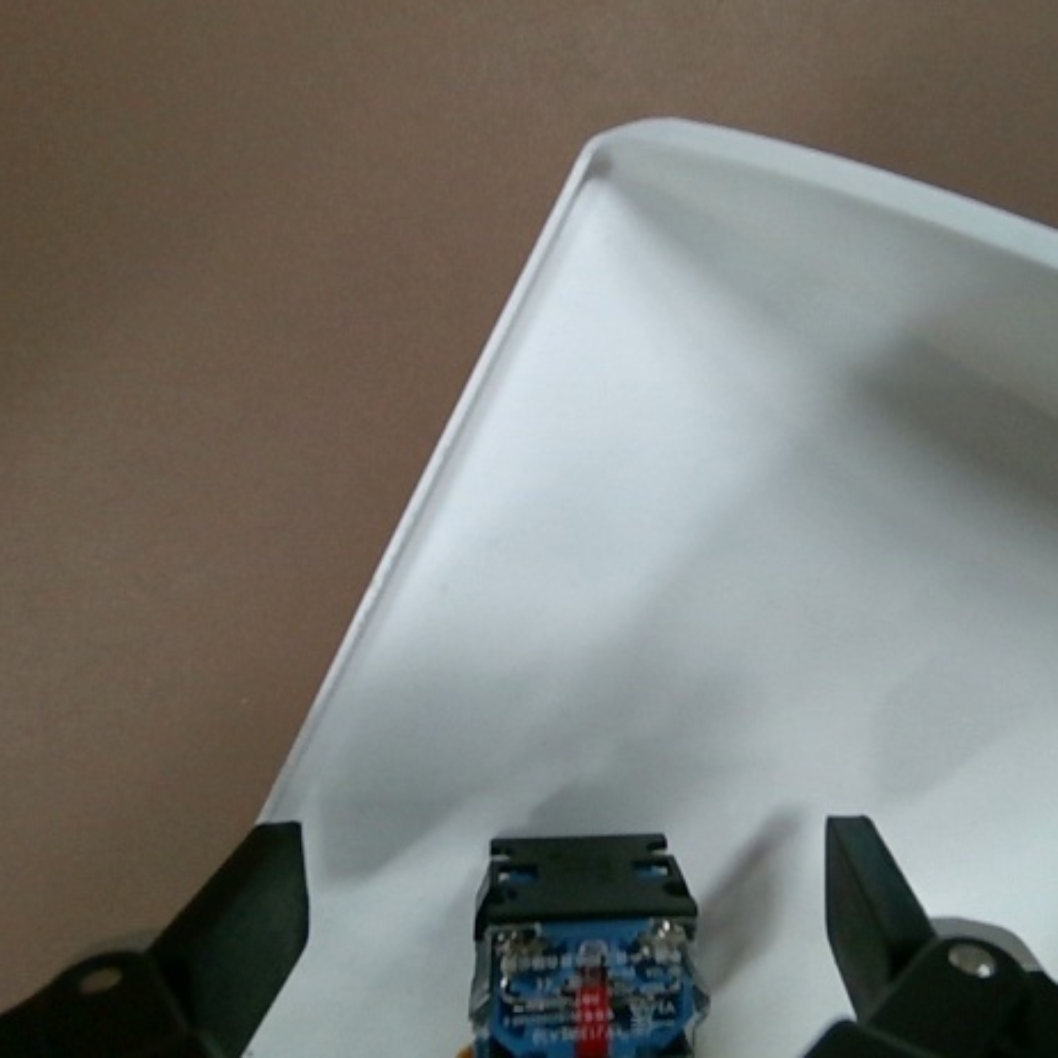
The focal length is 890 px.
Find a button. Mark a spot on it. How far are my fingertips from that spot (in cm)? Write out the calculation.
Where the fingertips would meet: pixel (566, 835), depth ≈ 16.4 cm
Button: pixel (588, 942), depth ≈ 13.5 cm
Ahead = object depth − fingertip depth = 13.5 − 16.4 = -2.9 cm
Right of the fingertips ≈ 0.5 cm
Down from the fingertips ≈ 0.6 cm
Distance = √(ahead² + right² + down²) = √((-2.9)² + 0.5² + 0.6²) = 3.0 cm
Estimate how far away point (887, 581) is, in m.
0.166
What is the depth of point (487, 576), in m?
0.152
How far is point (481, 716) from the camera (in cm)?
15.6
